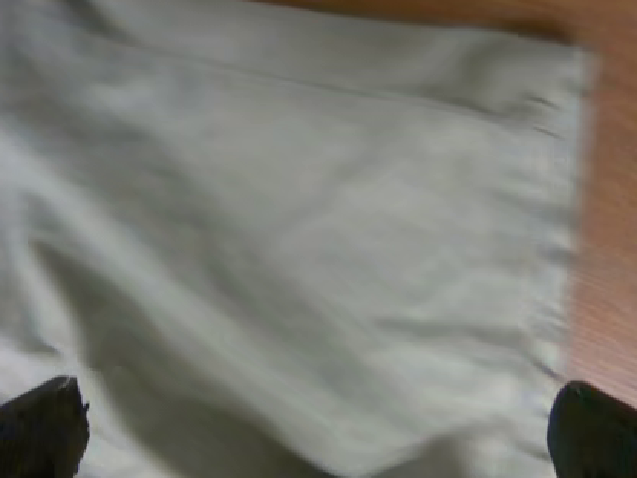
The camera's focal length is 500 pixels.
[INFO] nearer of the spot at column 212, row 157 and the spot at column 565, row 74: The spot at column 565, row 74
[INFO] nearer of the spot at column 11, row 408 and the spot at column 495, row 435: The spot at column 11, row 408
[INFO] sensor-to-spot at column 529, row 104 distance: 7.1 inches
